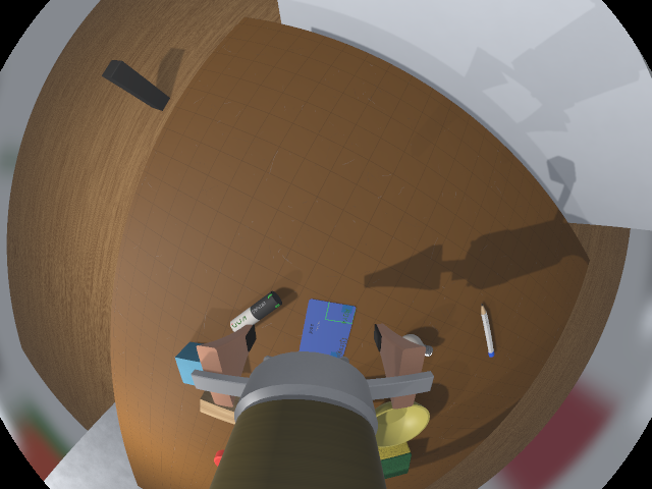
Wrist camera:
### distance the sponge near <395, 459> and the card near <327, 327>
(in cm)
29.4 cm

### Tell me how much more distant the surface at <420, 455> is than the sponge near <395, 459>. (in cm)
4.6 cm

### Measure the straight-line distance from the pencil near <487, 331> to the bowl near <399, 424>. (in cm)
19.6 cm

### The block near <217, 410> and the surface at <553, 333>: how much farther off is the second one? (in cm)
5.8 cm

